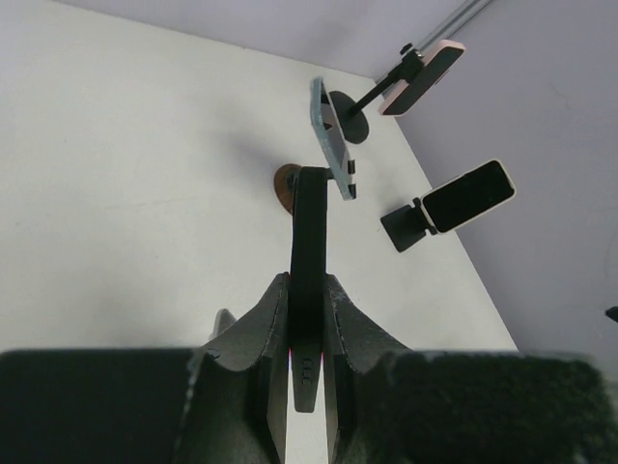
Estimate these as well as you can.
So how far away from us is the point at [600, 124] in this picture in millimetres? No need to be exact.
692 millimetres.
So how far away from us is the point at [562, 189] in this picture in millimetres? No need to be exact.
747 millimetres.
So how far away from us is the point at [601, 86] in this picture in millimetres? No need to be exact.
681 millimetres.
